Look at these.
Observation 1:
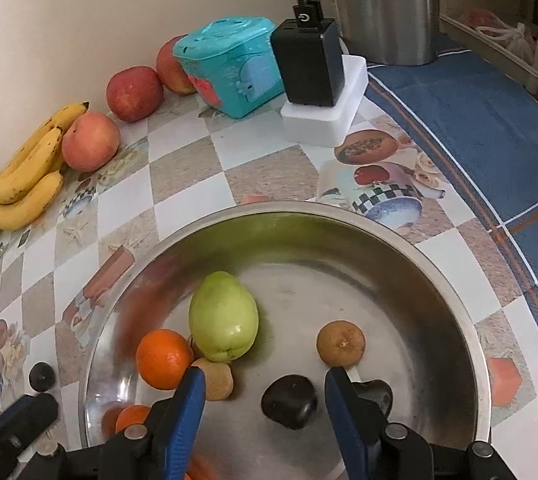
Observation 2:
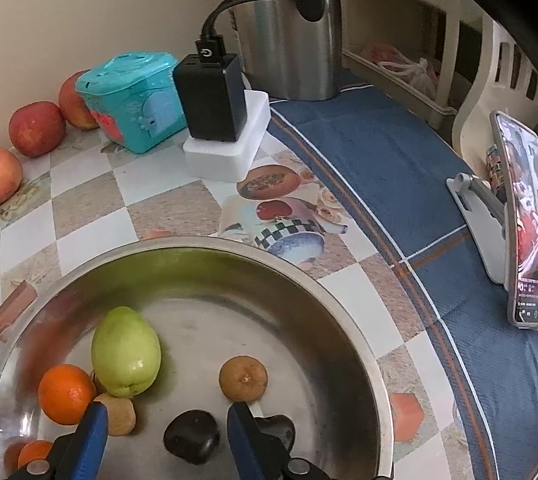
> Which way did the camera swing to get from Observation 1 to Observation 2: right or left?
Right
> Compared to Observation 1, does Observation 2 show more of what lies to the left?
No
